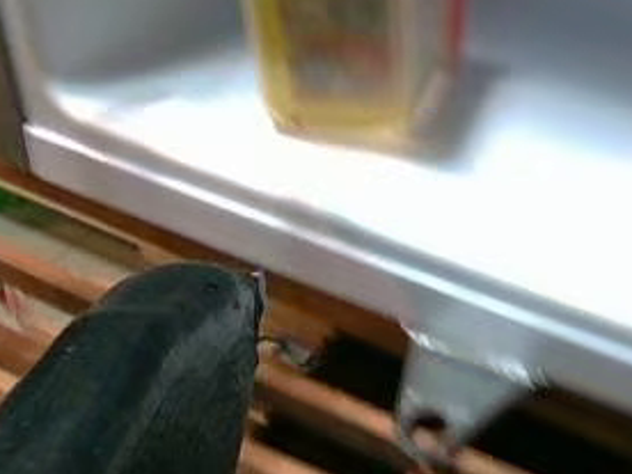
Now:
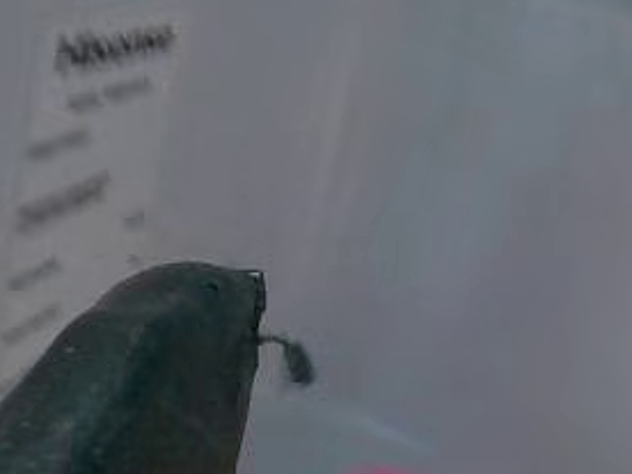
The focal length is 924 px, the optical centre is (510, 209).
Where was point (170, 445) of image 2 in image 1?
on the gripper
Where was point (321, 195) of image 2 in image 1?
out of view
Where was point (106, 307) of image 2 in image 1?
on the gripper
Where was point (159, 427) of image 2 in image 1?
on the gripper
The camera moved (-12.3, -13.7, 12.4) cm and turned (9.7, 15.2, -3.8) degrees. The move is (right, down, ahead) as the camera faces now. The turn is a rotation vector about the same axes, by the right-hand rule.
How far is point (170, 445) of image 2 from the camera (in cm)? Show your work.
Match in image 1: it moves with the camera, so can't triangulate
Depth ≈ 7.2 cm
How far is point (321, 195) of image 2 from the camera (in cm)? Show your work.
Match in image 1: out of view, so can't triangulate
Depth ≈ 28.0 cm
